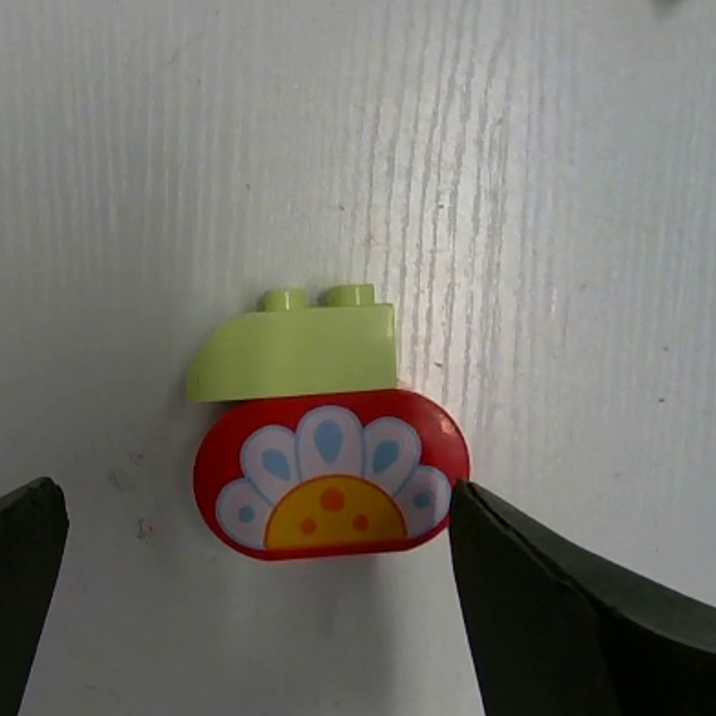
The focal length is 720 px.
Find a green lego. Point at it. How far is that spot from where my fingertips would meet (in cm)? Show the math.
Where the fingertips would meet: pixel (255, 497), depth: about 14.9 cm
Green lego: pixel (291, 347), depth: about 15.7 cm
Ahead = object depth - fingertip depth = 15.7 - 14.9 = 0.8 cm
Right of the fingertips: about 0.8 cm
Down from the fingertips: about -3.2 cm
Distance = sqrt(ahead^2 + right^2 + down^2) = sqrt(0.8^2 + 0.8^2 + (-3.2)^2) = 3.4 cm
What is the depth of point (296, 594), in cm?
19.9
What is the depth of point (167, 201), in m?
0.182
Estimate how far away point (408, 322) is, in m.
0.187
